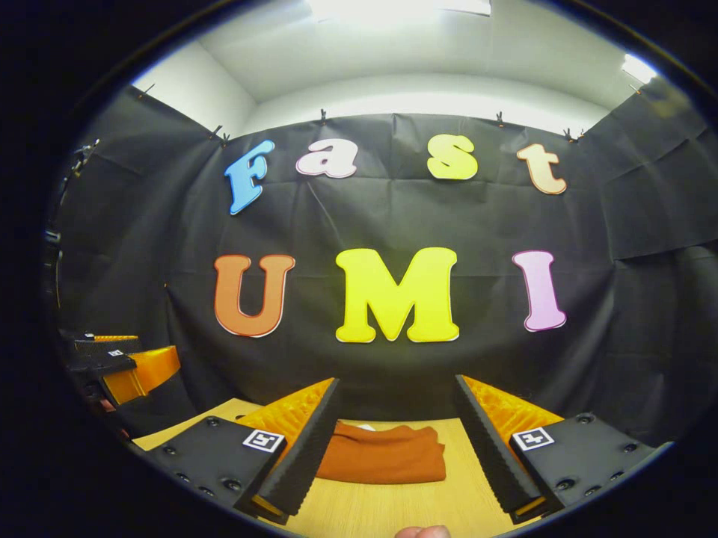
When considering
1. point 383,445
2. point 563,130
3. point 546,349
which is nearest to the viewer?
point 383,445

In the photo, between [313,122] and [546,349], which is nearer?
[546,349]

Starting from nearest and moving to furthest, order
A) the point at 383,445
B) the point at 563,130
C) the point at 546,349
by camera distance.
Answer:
1. the point at 383,445
2. the point at 546,349
3. the point at 563,130

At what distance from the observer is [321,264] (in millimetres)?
776

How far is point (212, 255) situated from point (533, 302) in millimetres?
1178

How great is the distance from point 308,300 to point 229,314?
0.311 m

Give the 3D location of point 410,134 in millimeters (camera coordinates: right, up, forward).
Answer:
(185, 637, 835)

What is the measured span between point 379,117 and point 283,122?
1.423 ft

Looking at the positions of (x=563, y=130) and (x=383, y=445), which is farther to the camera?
(x=563, y=130)

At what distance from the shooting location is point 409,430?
598 mm

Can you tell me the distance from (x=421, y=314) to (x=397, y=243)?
0.264 m

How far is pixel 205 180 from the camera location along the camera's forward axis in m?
0.821

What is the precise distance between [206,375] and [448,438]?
35.51 inches

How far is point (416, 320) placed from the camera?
2.283 ft

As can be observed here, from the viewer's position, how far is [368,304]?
72.7cm

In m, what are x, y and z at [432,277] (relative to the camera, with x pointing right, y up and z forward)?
(0.226, -0.030, 0.715)

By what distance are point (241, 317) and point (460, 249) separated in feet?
2.579

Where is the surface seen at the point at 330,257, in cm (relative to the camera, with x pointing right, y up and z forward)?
(-9.4, 4.2, 77.6)

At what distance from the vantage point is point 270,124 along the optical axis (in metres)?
0.875

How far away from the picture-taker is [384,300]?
719 mm

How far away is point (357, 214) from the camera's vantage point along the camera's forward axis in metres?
0.786

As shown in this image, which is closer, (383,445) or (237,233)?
(383,445)

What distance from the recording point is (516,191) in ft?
2.468
